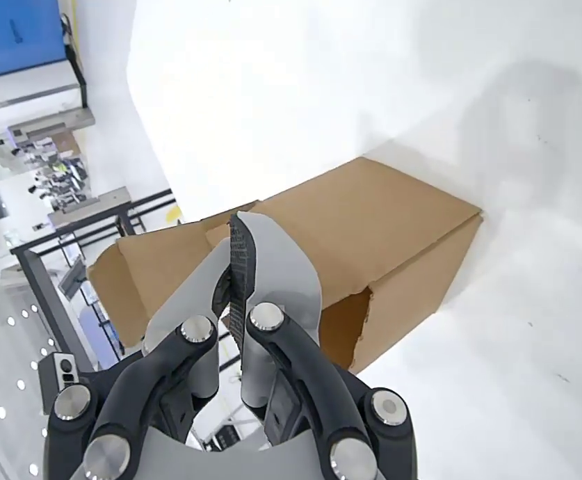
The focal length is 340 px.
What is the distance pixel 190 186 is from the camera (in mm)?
526

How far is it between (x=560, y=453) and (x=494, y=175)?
16.4 centimetres

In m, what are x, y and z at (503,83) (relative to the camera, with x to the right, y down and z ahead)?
(0.087, -0.064, 0.147)

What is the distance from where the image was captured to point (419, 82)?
175 mm

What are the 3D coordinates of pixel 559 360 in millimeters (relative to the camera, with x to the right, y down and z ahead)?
(132, 60, 180)

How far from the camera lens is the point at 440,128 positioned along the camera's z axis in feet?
0.583

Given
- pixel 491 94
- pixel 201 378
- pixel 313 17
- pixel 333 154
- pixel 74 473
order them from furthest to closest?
pixel 333 154 > pixel 313 17 > pixel 491 94 > pixel 201 378 > pixel 74 473

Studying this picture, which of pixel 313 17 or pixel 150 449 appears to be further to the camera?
pixel 313 17

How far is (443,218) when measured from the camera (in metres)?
0.173

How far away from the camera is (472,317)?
8.35 inches

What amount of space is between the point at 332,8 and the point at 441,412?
0.955ft

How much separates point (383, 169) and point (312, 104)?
7.4 cm

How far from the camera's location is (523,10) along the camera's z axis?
5.14 inches

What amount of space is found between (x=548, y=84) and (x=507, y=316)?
0.117 m

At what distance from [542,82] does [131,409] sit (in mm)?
176

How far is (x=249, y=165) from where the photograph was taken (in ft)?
1.143

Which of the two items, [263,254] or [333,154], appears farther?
[333,154]

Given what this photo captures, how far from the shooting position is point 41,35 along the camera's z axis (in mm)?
2782

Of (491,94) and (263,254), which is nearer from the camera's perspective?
(263,254)

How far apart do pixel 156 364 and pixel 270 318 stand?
2.9 cm

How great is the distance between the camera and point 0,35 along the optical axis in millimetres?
2545

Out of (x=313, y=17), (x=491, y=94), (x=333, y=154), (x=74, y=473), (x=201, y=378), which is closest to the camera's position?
(x=74, y=473)

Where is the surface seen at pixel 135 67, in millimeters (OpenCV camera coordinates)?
(-254, -273, 496)
